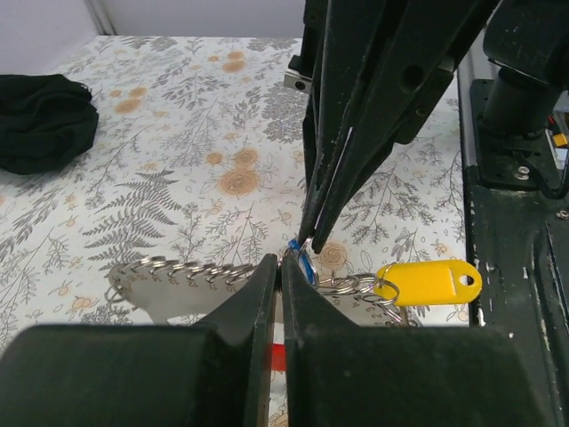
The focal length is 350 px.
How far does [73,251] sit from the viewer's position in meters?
0.345

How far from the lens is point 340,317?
83 mm

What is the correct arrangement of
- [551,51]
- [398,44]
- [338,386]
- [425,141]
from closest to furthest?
1. [338,386]
2. [398,44]
3. [551,51]
4. [425,141]

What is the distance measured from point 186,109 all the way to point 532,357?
18.93 inches

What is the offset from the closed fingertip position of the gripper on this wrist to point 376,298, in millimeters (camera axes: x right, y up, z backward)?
(44, -18, -6)

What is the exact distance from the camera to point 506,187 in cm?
33.7

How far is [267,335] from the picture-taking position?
77 mm

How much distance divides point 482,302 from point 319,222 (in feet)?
0.635

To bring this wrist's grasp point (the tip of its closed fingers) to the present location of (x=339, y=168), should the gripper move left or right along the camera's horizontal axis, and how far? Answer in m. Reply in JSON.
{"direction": "right", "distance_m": 0.025}

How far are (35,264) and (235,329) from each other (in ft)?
1.171

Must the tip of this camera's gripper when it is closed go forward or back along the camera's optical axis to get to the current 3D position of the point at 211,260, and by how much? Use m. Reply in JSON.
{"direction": "forward", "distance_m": 0.172}

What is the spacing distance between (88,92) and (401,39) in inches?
19.23

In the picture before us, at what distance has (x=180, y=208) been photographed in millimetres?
369

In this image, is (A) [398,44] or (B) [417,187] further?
(B) [417,187]

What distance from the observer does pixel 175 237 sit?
34.4cm

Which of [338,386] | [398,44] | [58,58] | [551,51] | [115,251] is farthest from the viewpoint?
[58,58]

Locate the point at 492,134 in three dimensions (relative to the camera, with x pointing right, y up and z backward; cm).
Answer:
(22.6, 9.2, -37.7)

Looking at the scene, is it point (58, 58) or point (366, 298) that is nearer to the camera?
point (366, 298)

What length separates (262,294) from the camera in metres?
0.099

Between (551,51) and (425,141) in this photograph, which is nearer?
(551,51)

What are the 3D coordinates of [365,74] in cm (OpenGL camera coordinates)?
(2.9, 5.3, -12.8)

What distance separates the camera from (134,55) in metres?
0.640

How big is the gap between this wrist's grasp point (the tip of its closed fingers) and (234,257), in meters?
0.179

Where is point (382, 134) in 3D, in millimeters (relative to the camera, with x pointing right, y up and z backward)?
(37, 32, -134)

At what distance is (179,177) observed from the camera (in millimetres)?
402

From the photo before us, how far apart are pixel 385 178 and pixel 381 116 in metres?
0.248

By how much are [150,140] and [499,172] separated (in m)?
0.413
